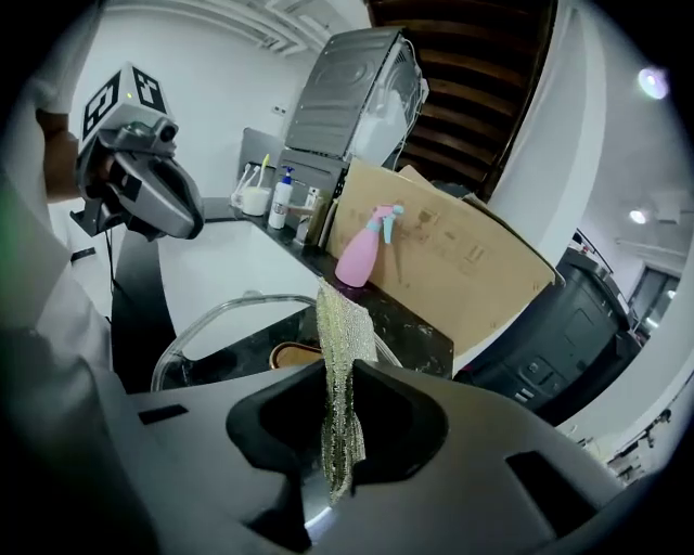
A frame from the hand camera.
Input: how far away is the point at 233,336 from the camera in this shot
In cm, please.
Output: 18.2 cm
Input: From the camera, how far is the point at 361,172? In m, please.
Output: 0.355 m
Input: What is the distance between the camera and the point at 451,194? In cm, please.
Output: 89.8 cm
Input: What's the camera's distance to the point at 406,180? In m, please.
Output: 0.297 m
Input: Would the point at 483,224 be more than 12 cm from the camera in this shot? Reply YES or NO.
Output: YES
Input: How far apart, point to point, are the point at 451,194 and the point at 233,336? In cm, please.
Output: 127.1 cm
